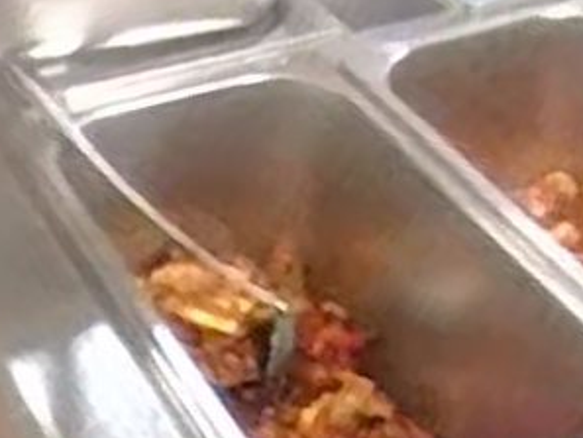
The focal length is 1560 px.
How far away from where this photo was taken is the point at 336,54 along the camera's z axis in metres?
0.82

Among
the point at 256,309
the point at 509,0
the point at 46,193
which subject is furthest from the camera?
the point at 509,0

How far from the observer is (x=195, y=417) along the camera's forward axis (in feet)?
1.95

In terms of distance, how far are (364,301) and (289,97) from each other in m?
0.11

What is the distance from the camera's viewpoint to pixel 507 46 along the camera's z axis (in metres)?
0.91

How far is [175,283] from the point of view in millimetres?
799

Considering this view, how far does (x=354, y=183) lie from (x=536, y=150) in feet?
0.50

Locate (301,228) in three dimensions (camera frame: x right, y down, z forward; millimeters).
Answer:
(5, 5, 834)

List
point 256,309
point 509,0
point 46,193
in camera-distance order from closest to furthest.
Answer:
point 46,193, point 256,309, point 509,0

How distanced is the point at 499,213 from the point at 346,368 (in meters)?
0.14

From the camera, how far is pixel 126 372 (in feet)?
2.00

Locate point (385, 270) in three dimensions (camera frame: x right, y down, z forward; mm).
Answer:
(49, 26, 809)

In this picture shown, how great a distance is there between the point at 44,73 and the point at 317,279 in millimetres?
182

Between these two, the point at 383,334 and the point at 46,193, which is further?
the point at 383,334

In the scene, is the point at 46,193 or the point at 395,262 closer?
the point at 46,193

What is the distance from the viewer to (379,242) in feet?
2.65

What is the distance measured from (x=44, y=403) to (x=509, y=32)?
0.42m

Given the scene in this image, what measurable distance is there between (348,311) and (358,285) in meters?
0.01

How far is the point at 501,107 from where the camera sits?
0.92 m

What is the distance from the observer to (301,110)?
31.76 inches

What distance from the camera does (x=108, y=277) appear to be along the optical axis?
66.4 centimetres

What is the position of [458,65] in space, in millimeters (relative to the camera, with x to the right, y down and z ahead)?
(99, -91, 929)
